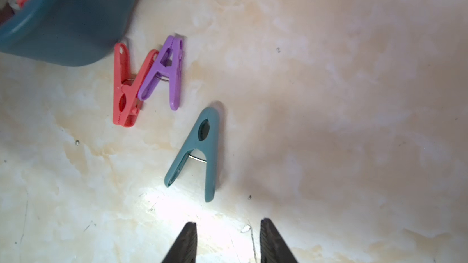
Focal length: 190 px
Operator: does the gripper's pointing line pass within 4cm of the red clothespin at pixel <124, 93>
Robot: Nope
Operator: Can you confirm the teal clothespin at pixel <211, 150> lies to the right of the end effector?
Robot: Nope
Operator: How far past the fingertips, in the pointing direction, is the red clothespin at pixel <124, 93> (cm)?
Robot: 6.8cm
Operator: how far is the hand from the purple clothespin at pixel <167, 73> at the finger tips
Measure in cm.
Robot: 10.4cm
